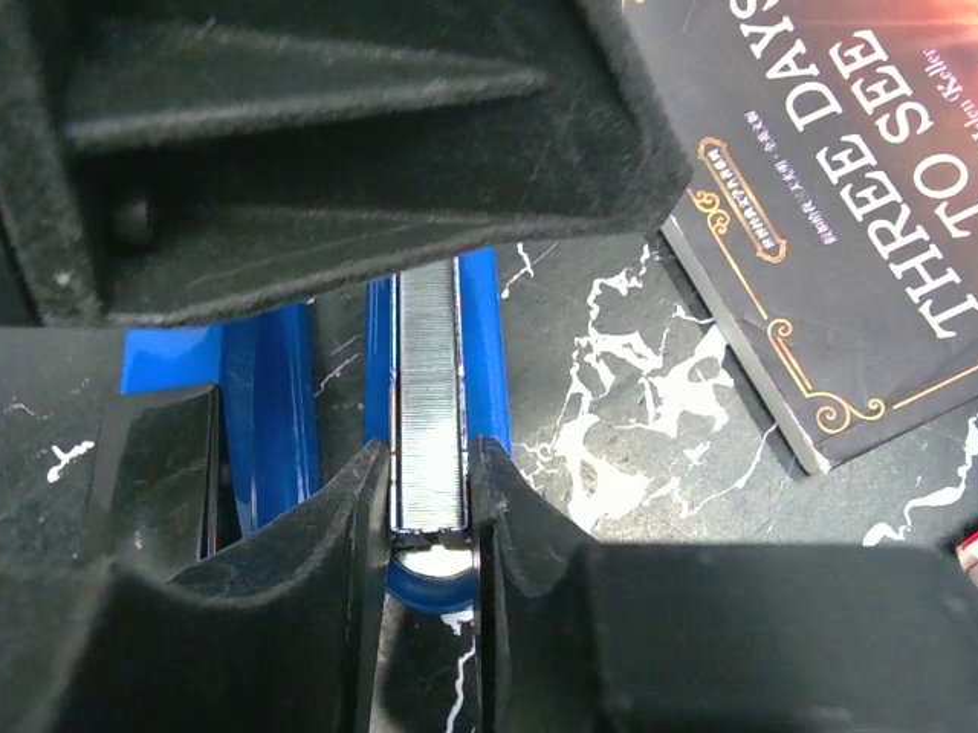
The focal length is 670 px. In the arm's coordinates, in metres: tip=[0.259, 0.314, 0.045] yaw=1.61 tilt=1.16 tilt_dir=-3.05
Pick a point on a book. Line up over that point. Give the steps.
Book: at (888, 232)
Where the gripper would land: (429, 451)
Offset right in the image: about 0.118 m
Offset up in the image: about 0.057 m
Image right, in the arm's axes = (cos(yaw), sin(yaw)) = (cos(1.61), sin(1.61)) = (-0.039, 0.999)
Image up, in the arm's axes = (-sin(yaw), cos(yaw)) = (-0.999, -0.039)
Move = offset right * image right + offset up * image up = 0.118 * (-0.039, 0.999) + 0.057 * (-0.999, -0.039) = (-0.062, 0.116) m
New position = tip + move = (0.259, 0.314) + (-0.062, 0.116) = (0.197, 0.430) m
Length of the move = sqrt((-0.062)^2 + 0.116^2) = 0.132 m
Lined up already (within 0.02 m)? 0.132 >= 0.02, so no
